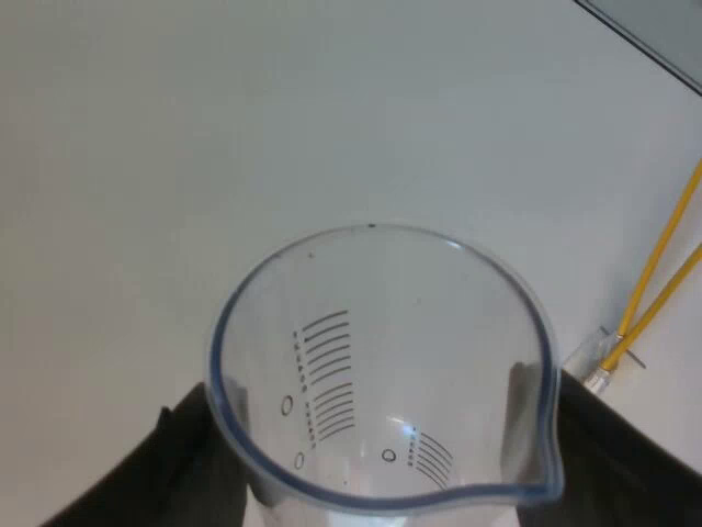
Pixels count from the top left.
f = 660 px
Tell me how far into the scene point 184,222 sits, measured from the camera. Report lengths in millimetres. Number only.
794
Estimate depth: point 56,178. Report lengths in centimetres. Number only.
78.7
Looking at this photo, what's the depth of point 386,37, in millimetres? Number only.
861
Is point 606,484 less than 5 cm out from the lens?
no
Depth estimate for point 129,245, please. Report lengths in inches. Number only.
30.9
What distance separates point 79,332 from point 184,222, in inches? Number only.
6.8
